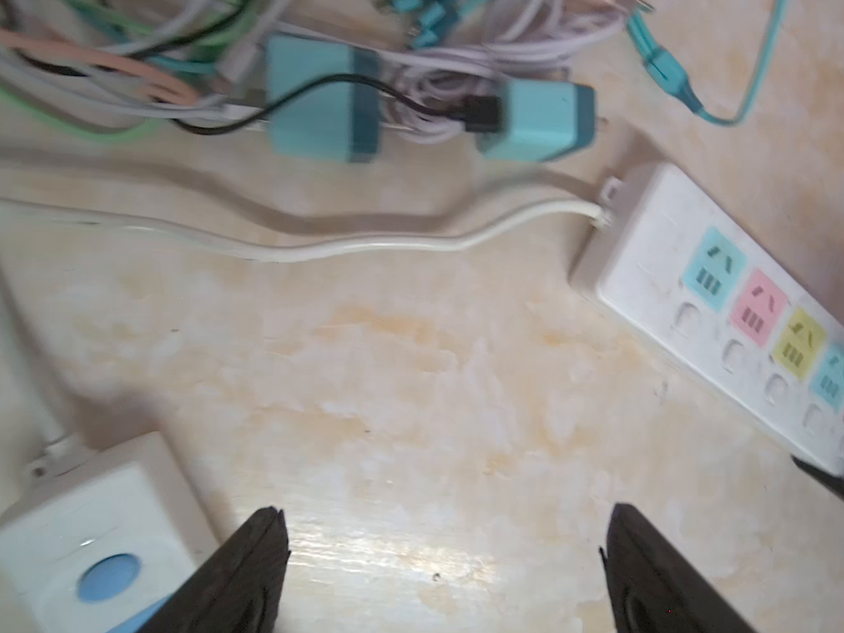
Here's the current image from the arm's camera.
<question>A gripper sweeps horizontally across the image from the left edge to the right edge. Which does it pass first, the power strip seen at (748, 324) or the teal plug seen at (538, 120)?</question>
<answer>the teal plug</answer>
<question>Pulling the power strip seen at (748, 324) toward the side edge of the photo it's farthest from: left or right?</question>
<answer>left</answer>
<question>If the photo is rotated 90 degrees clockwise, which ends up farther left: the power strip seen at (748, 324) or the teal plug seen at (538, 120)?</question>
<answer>the power strip</answer>
